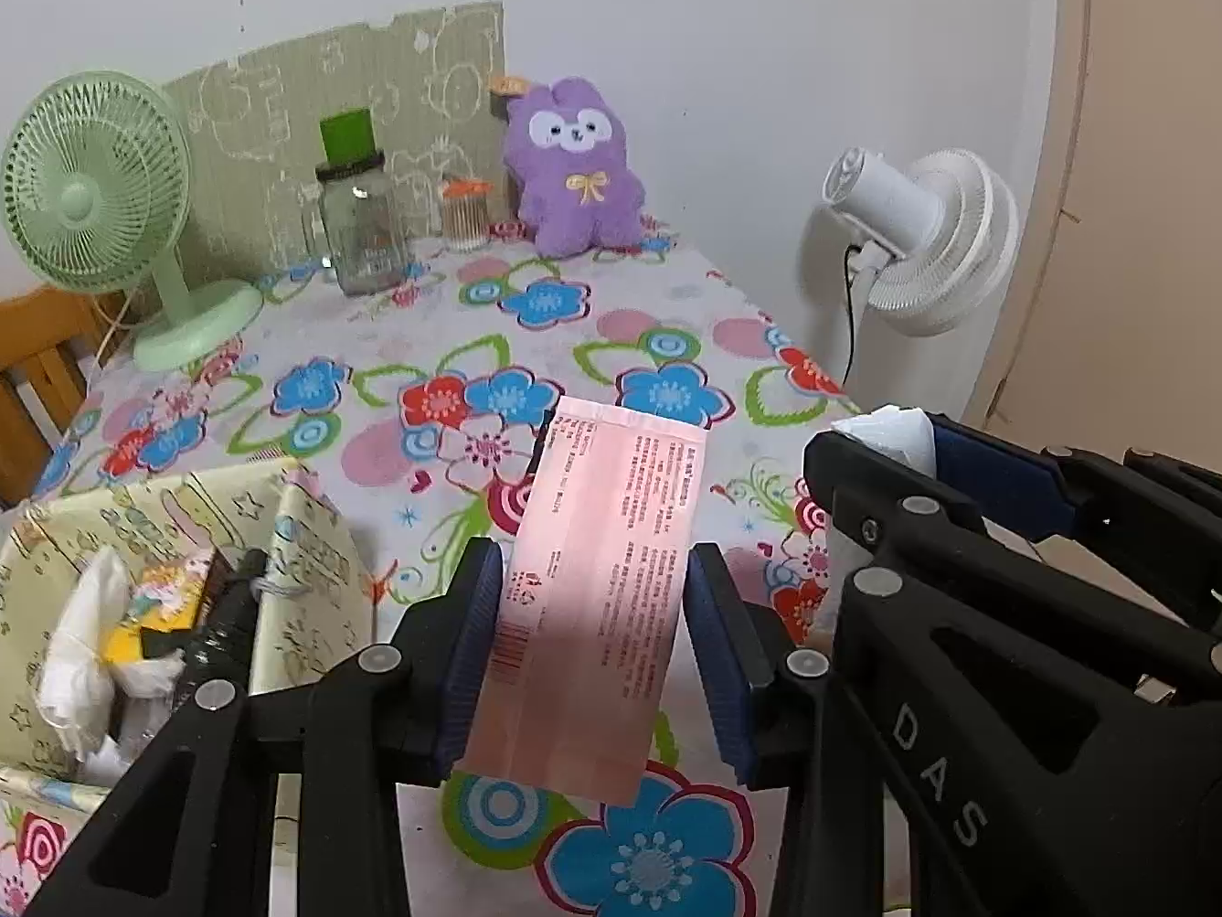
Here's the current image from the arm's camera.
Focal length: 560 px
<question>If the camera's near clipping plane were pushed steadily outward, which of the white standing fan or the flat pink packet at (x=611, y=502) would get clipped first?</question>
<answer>the flat pink packet</answer>
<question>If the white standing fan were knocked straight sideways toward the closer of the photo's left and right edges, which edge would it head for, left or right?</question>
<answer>right</answer>
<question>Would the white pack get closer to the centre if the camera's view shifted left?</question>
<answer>no</answer>
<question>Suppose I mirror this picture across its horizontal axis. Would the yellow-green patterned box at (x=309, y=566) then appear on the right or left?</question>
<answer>left</answer>
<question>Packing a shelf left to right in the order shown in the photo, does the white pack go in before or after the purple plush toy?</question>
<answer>after</answer>
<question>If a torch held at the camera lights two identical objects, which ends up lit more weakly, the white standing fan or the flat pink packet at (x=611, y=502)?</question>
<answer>the white standing fan</answer>
